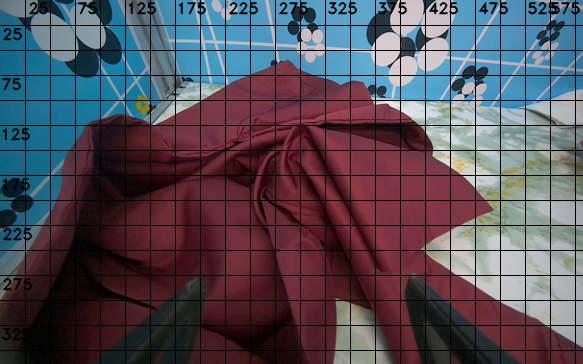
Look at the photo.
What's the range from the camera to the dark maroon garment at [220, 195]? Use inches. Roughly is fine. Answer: 6
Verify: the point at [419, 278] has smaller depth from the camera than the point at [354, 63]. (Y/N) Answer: Y
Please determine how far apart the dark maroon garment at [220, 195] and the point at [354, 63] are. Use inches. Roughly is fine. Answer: 15
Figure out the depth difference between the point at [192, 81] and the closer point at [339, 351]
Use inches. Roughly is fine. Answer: 11
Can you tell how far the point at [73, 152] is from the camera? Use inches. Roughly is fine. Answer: 5
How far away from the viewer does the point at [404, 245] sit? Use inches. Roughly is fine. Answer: 6
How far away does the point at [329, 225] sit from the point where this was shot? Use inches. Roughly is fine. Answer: 7
